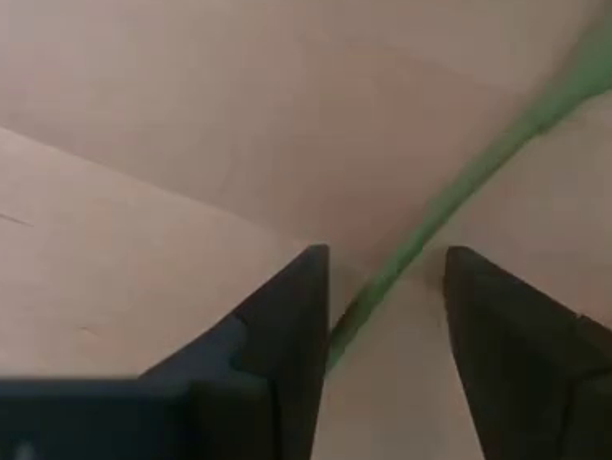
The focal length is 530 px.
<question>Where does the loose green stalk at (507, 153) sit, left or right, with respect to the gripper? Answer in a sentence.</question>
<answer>Measured against the claw, the loose green stalk at (507, 153) lies right.</answer>
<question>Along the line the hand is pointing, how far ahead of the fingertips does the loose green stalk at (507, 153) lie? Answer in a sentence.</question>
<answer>The forward distance from the fingertips along the tool axis to the loose green stalk at (507, 153) is 1.1 cm.</answer>
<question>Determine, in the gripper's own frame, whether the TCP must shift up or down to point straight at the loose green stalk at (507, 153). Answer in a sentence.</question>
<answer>For pointing at the loose green stalk at (507, 153), the required vertical shift in the gripper's frame is up.</answer>
